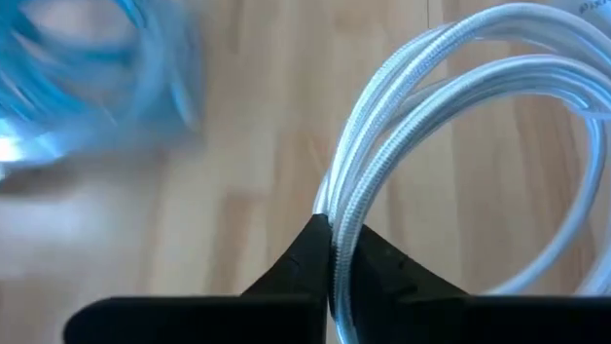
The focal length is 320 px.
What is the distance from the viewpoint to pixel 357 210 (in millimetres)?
83

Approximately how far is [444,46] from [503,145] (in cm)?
16.5

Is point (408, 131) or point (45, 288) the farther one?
point (45, 288)

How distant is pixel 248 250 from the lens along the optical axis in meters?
0.23

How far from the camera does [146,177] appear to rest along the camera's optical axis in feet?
0.84

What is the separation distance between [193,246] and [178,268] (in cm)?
1.9

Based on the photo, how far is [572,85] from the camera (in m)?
0.09

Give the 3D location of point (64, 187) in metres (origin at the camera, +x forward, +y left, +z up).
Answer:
(0.268, 0.206, -0.013)

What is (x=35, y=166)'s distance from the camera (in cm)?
27.9

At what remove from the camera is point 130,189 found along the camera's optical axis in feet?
0.84

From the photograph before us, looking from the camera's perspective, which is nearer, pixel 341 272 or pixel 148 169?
pixel 341 272

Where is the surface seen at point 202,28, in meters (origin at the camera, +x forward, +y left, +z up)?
(0.286, 0.093, 0.130)

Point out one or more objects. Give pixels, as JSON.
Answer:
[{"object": "white cable", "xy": [402, 124]}]

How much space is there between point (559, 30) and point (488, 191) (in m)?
0.14

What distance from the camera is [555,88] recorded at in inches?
3.67

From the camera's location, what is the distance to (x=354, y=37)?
257mm

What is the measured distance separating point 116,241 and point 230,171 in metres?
0.11

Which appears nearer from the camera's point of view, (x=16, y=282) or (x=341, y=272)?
(x=341, y=272)
